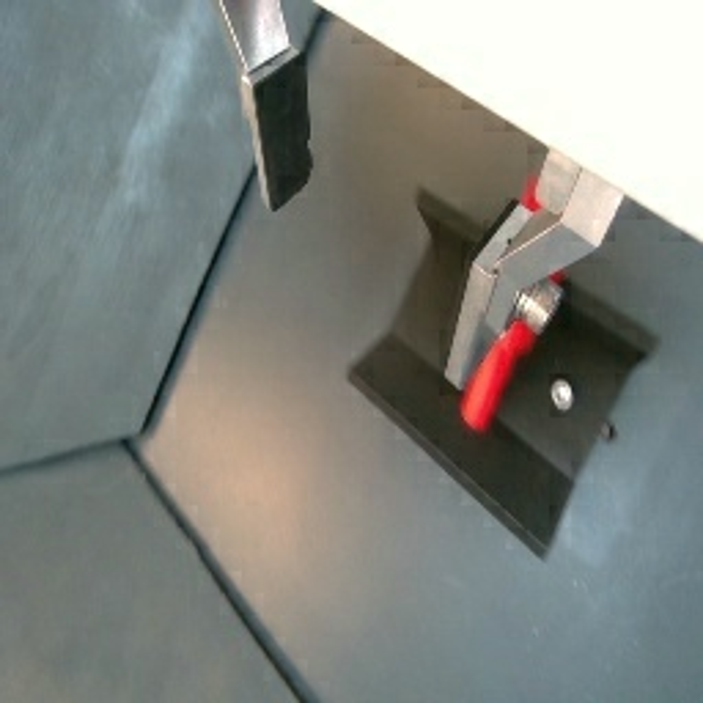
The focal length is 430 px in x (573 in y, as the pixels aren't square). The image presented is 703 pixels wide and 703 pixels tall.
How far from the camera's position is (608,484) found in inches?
8.53

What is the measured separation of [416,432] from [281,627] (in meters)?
0.14

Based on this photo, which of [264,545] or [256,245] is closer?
[264,545]

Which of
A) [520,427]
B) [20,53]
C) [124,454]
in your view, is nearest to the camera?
[520,427]

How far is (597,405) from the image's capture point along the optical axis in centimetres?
21.7

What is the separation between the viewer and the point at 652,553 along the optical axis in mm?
206

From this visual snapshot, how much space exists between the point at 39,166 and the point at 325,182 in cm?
19.8

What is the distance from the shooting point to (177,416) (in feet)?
1.11

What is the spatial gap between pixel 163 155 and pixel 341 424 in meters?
0.20

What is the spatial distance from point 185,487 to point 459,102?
0.28 meters

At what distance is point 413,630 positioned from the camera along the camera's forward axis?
9.75 inches

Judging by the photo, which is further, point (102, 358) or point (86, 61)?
point (102, 358)

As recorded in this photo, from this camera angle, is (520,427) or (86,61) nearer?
(520,427)

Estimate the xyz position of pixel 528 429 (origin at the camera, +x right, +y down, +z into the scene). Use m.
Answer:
(0.099, 0.032, 0.229)

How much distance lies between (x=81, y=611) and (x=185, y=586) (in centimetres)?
6.6

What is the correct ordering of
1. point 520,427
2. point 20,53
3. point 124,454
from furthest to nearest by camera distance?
point 124,454
point 20,53
point 520,427

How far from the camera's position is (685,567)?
0.659ft

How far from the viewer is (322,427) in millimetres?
285

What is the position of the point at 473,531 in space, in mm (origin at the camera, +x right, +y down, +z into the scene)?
(73, 76, 240)

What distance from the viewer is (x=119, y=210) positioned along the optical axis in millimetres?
310

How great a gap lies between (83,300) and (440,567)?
0.28 metres

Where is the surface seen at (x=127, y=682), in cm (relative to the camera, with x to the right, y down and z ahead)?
(-13.3, 15.3, 26.0)

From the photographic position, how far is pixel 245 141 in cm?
32.0
